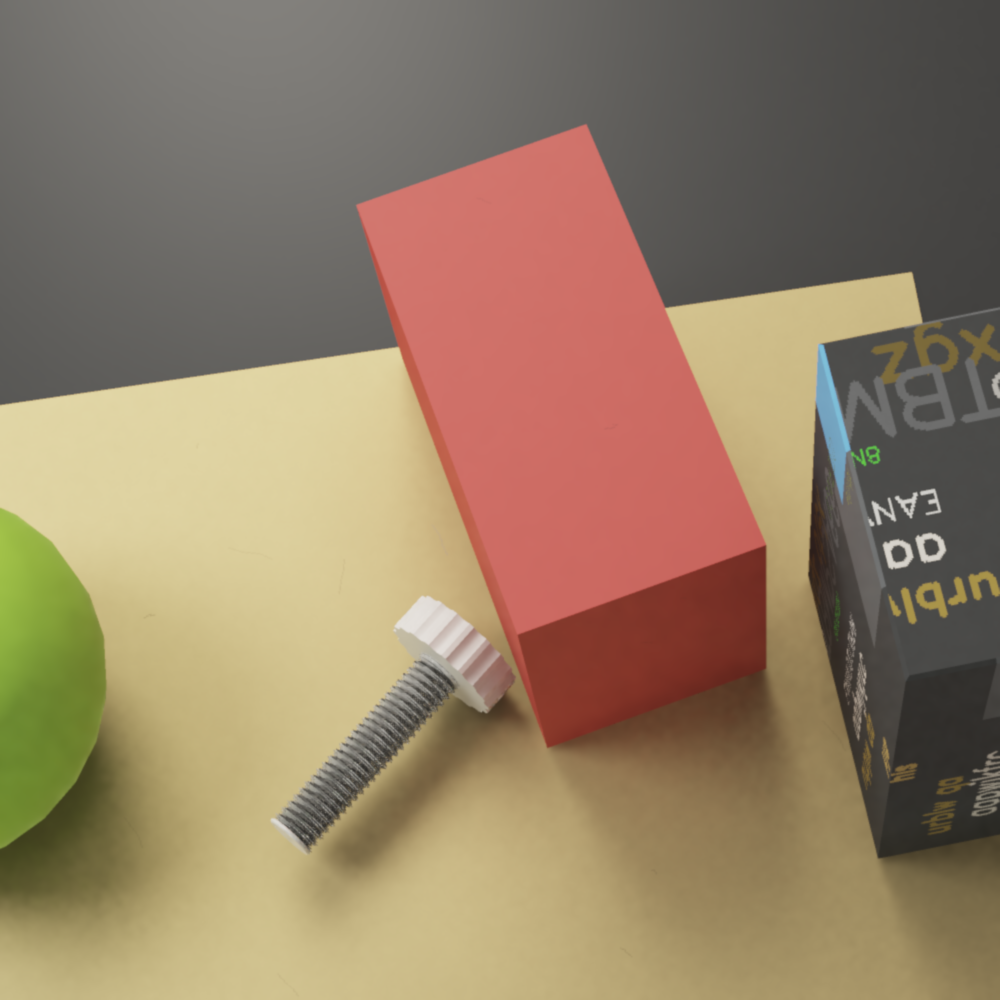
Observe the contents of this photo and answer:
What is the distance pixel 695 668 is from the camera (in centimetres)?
55.0

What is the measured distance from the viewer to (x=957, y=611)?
441 mm

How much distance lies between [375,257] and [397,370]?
0.237 feet

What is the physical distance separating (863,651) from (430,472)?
0.461ft

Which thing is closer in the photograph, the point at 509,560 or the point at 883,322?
the point at 509,560

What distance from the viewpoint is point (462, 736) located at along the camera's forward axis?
1.862ft

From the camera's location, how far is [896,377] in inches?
18.14

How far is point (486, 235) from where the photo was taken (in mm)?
534

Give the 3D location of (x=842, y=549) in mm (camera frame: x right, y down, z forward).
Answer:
(69, 10, 494)

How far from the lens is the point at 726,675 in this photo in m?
0.56

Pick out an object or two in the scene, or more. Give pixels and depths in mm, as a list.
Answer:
- bolt (400, 714): 551 mm

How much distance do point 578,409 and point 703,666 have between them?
0.07 metres

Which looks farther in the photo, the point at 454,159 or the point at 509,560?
the point at 454,159

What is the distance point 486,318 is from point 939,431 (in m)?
0.11

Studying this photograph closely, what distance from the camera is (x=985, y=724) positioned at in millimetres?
469

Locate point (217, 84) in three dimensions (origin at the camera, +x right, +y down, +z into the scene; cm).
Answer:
(-7.4, -10.9, 64.6)

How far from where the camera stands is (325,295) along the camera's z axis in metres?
0.62

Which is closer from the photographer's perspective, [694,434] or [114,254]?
[694,434]
